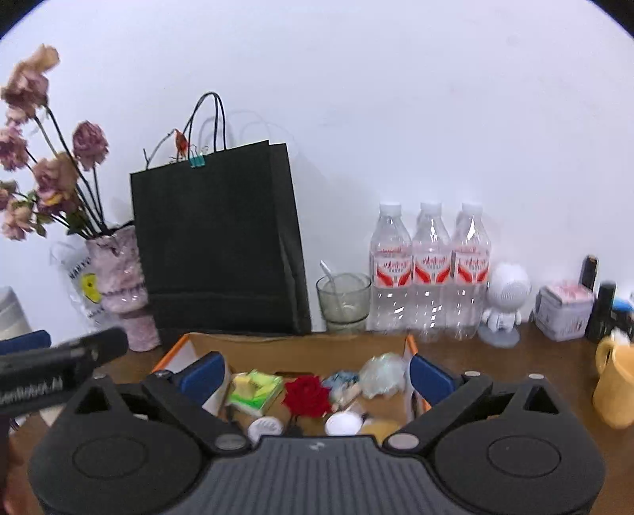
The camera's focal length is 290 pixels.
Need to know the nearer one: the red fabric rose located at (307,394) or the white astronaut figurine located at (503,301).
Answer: The red fabric rose.
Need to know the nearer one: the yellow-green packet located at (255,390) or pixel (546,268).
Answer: The yellow-green packet located at (255,390).
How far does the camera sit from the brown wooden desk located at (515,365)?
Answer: About 37.0 centimeters.
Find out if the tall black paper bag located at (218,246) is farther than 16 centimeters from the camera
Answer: Yes.
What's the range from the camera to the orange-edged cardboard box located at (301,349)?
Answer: About 39.3 centimeters.
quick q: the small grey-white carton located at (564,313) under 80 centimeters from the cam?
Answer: Yes.
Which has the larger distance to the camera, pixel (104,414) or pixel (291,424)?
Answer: Pixel (291,424).
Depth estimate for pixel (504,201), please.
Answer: About 39.4 centimeters.
